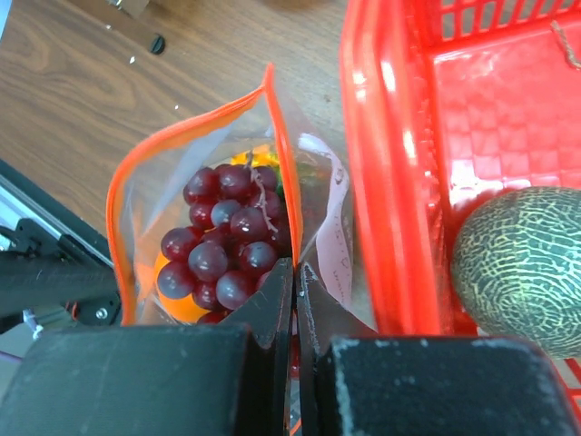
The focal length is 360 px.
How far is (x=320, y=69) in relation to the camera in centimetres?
36.2

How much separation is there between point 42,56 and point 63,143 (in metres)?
0.120

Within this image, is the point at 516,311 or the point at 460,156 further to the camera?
the point at 460,156

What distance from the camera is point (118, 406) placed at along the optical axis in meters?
0.030

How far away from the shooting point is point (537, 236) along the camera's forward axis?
21.3cm

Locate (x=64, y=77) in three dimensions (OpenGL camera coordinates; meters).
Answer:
(-0.307, 0.192, -0.464)

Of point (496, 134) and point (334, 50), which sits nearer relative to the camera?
point (496, 134)

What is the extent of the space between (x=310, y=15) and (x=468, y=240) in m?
0.271

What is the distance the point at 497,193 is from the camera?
317 millimetres

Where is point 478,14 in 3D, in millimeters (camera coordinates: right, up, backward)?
(143, 165, -278)

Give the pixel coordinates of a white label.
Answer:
(330, 226)

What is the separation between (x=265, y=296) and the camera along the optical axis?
10.1 cm

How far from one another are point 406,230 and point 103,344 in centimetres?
10.2

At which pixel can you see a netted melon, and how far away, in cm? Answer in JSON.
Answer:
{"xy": [521, 263], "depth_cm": 21.3}

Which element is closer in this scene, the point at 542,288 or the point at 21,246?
the point at 542,288

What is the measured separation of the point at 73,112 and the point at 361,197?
1.598 ft

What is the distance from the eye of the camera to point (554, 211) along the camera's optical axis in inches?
8.58

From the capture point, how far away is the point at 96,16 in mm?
343

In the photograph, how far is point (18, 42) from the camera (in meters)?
0.485
